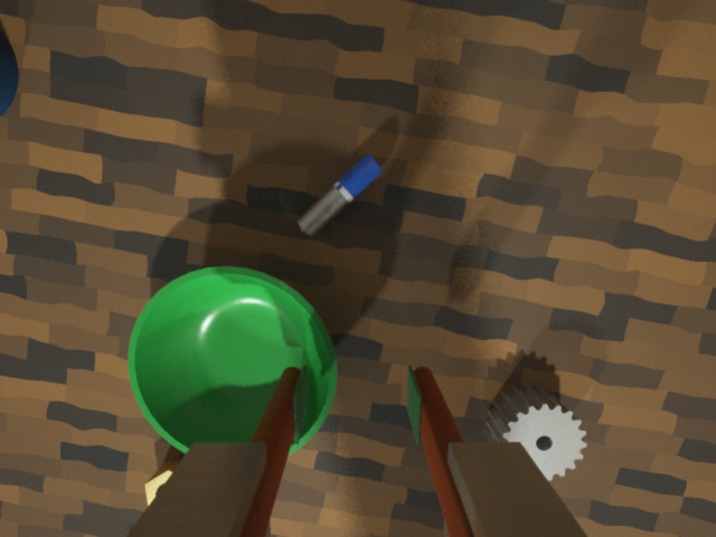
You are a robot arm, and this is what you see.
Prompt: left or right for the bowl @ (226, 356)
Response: left

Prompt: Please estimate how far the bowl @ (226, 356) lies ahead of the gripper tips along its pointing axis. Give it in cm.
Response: 2.1 cm

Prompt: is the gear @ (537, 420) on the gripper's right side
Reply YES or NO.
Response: YES

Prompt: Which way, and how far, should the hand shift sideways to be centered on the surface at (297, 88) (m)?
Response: left 0.027 m

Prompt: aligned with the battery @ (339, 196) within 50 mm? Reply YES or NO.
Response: NO

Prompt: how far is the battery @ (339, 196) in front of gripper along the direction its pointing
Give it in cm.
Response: 1.6 cm

